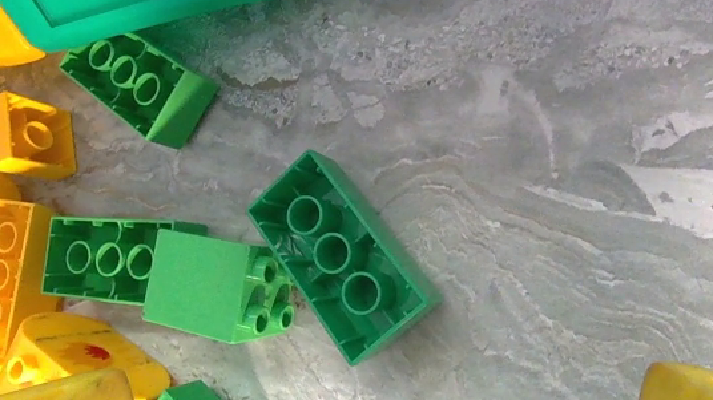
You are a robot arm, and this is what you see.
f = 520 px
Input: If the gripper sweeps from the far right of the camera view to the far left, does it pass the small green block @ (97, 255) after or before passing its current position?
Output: after
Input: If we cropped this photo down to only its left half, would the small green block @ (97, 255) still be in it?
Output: yes
